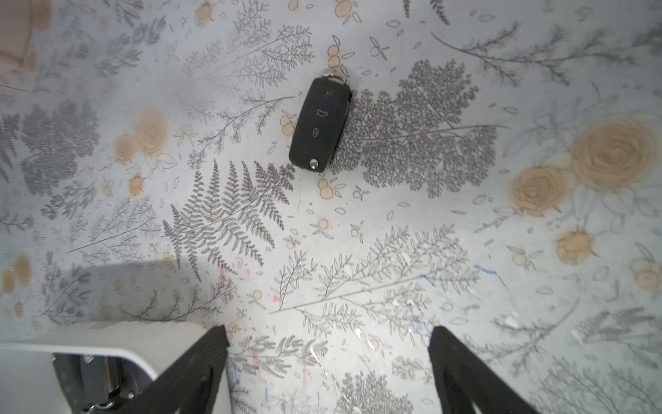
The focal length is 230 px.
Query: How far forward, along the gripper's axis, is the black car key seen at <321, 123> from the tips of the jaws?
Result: 11.5 centimetres
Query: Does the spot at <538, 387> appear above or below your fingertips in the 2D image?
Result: below
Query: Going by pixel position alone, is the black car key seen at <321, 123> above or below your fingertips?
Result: above
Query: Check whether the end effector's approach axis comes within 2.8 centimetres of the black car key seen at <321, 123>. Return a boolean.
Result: false
